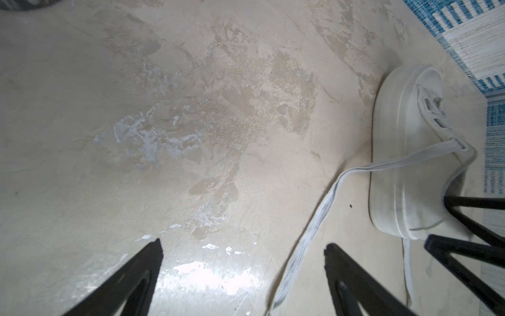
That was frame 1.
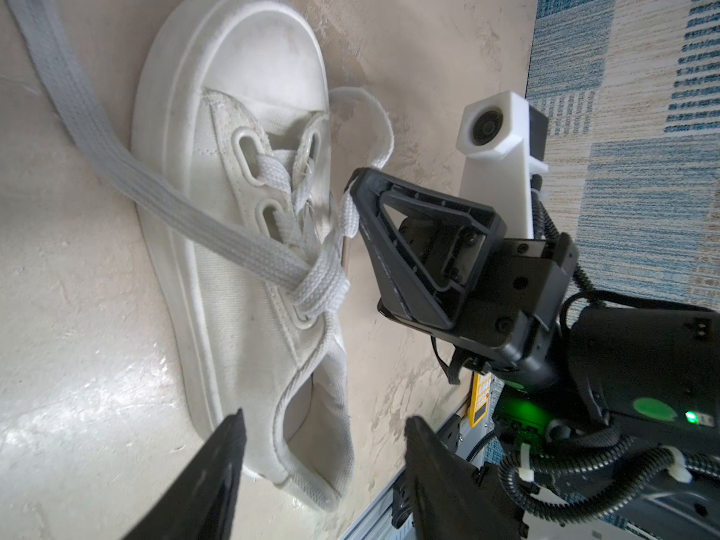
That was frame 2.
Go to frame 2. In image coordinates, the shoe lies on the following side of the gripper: left.
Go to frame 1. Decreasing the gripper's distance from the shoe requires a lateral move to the right.
